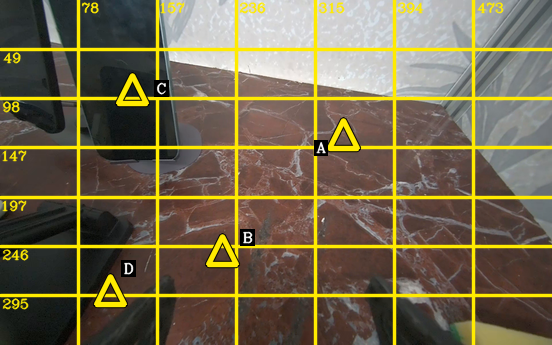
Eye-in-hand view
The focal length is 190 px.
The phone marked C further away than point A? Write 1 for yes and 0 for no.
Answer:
0
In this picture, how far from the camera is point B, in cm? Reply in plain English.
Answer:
Point B appears at a camera distance of 17 centimetres.
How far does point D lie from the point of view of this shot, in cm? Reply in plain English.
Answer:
The distance between the lens and point D is 14 centimetres.
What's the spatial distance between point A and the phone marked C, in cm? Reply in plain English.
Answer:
The straight-line distance between point A and the phone marked C is 26 centimetres.
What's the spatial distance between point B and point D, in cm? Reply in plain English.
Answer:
Point B and point D are 8 centimetres apart.
